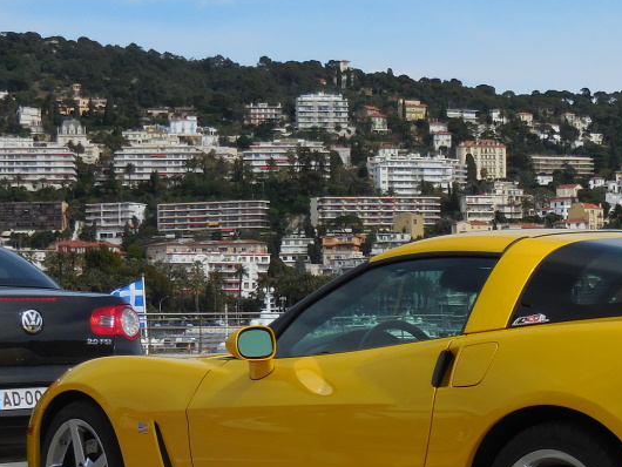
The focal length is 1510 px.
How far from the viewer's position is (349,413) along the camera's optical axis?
4871 millimetres

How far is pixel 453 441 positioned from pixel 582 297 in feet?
1.89

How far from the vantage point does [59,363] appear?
8261 mm

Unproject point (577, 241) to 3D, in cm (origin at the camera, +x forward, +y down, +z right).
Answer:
(475, 2, 85)

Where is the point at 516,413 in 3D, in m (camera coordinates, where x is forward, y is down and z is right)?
(4.32, 0.52, 0.59)

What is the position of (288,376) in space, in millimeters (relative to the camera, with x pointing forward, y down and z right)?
(5219, 489, -77)

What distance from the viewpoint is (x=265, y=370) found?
209 inches

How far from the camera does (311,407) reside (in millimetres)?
5029

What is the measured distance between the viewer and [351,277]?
5.33 m

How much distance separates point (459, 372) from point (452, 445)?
0.22m

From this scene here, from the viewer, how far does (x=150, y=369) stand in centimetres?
594

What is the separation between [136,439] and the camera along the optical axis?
585 centimetres

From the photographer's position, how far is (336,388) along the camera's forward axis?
4978 mm

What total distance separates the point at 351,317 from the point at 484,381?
90cm

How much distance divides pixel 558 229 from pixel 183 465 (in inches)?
65.4

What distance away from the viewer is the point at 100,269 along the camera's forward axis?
81.2 metres

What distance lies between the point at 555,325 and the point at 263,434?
50.7 inches

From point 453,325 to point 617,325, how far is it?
71 cm
